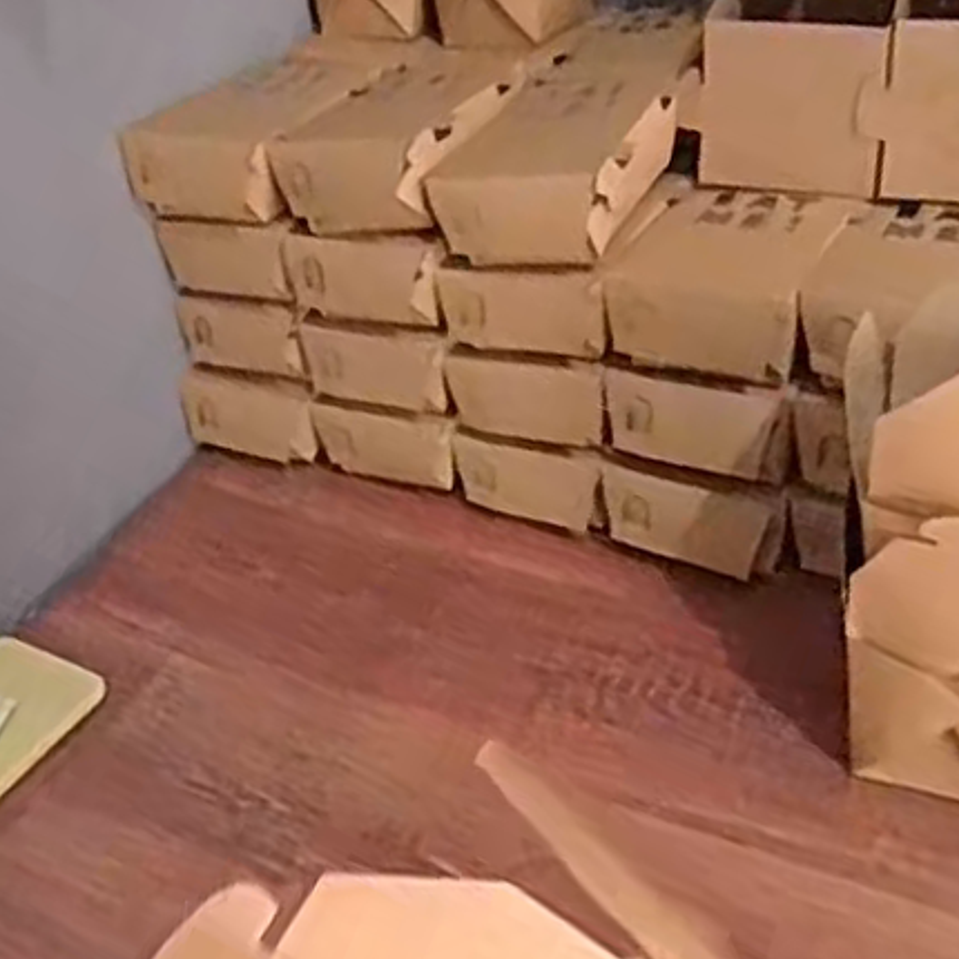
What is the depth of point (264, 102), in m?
0.750
